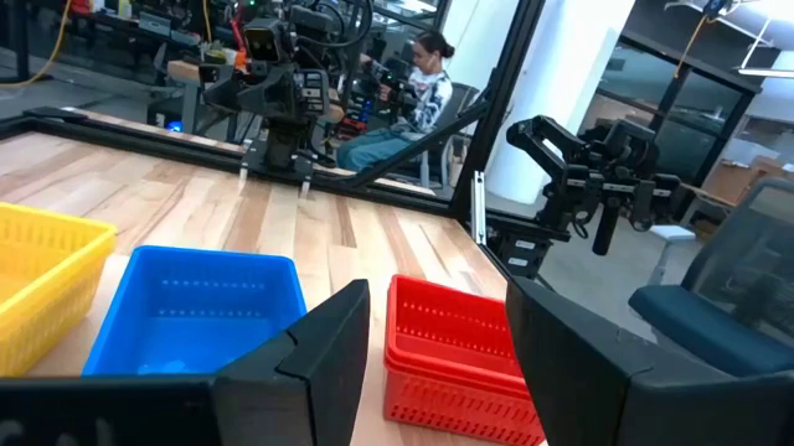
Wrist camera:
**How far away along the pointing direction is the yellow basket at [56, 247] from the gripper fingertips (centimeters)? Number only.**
17.8

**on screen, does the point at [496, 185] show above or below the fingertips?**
above

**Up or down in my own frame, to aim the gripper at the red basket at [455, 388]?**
down

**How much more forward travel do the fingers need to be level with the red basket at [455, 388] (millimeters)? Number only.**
128

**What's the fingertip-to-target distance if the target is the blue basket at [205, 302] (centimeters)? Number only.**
27.2

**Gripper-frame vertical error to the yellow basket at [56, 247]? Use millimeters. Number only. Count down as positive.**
61

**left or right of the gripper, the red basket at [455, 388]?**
right

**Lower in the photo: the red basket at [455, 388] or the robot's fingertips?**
the red basket at [455, 388]

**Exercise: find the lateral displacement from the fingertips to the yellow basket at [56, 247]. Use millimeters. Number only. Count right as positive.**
-270

